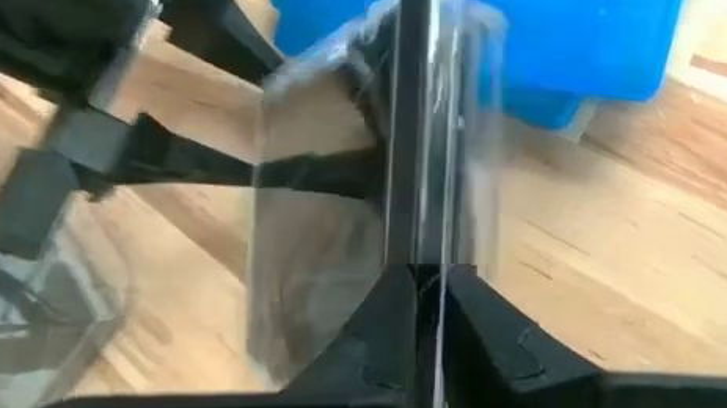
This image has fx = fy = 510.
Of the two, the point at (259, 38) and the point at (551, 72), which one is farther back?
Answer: The point at (259, 38).
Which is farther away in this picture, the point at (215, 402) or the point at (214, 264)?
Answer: The point at (214, 264).
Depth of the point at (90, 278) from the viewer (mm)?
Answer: 313 mm.
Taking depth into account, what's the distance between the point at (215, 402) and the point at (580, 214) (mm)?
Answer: 188 mm.
